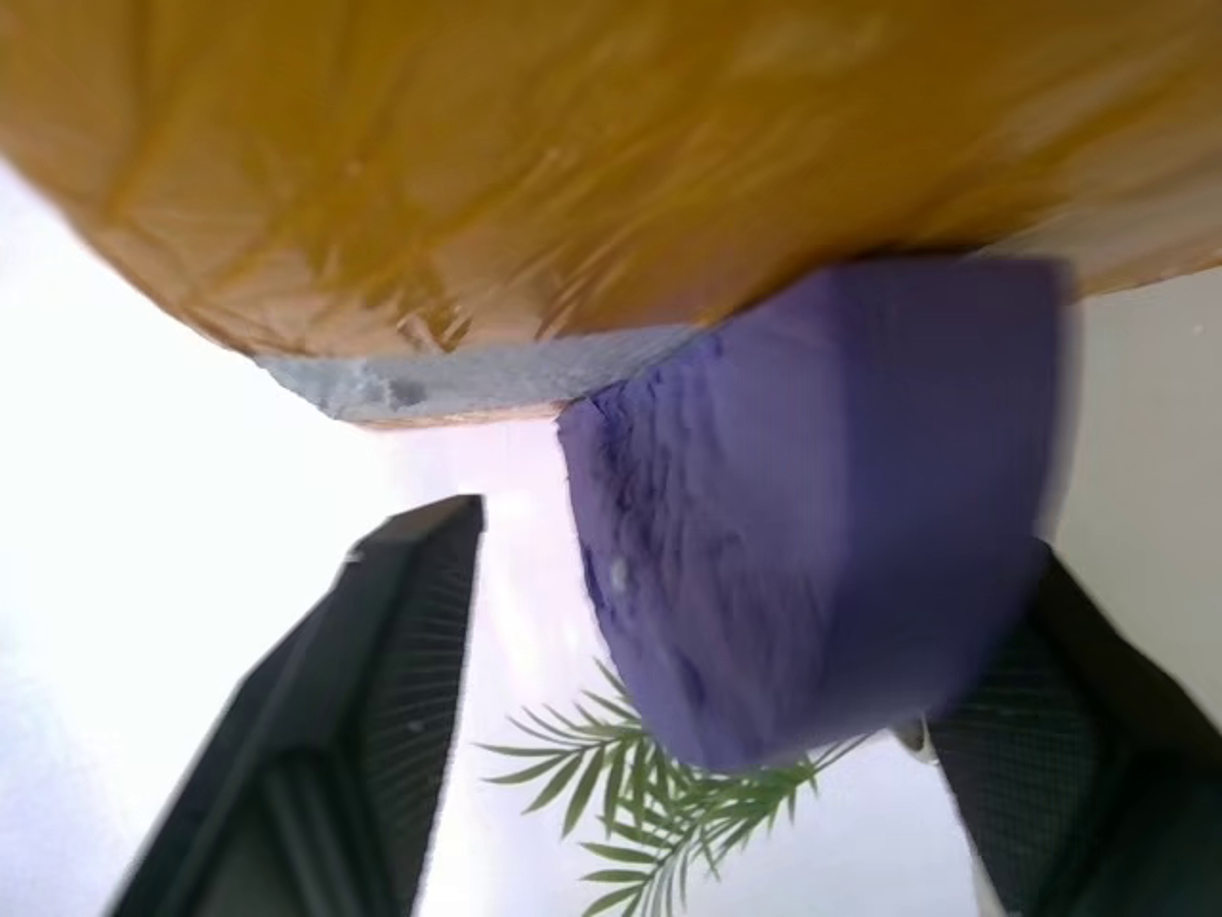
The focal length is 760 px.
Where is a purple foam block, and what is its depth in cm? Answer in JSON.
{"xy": [808, 491], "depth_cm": 6.1}
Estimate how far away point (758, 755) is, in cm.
7.4
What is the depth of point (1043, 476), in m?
0.06
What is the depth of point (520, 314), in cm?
6.8
